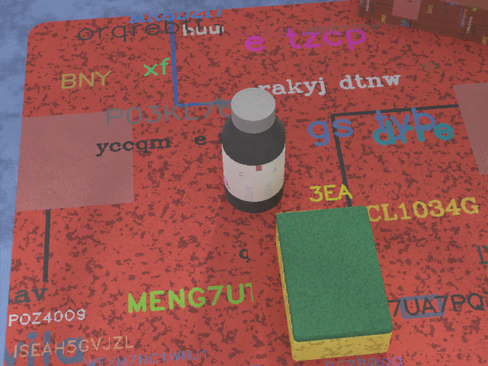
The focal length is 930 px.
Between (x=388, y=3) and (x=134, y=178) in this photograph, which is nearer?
(x=134, y=178)

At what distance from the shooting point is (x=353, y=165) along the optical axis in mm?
714

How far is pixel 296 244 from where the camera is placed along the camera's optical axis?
63.1cm

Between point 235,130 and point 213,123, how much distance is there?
0.369ft

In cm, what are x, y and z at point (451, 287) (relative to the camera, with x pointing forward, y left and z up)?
(64.7, -14.5, -7.3)

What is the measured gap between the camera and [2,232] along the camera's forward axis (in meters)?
0.682

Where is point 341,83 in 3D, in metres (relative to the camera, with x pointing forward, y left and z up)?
(0.766, -0.080, 0.082)

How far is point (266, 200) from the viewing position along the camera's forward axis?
0.678m

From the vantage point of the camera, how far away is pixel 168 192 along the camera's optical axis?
70.1 centimetres

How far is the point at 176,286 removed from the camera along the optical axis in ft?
2.136

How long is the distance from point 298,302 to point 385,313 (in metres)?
0.056

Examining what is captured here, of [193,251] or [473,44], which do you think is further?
[473,44]

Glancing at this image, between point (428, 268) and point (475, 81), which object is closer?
point (428, 268)

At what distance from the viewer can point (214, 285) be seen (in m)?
0.651

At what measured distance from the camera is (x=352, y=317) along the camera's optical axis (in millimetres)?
596

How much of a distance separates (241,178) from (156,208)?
3.00 inches

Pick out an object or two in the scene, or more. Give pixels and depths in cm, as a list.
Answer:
- bottle (253, 152): 63.3 cm

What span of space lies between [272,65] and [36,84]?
19.8 cm
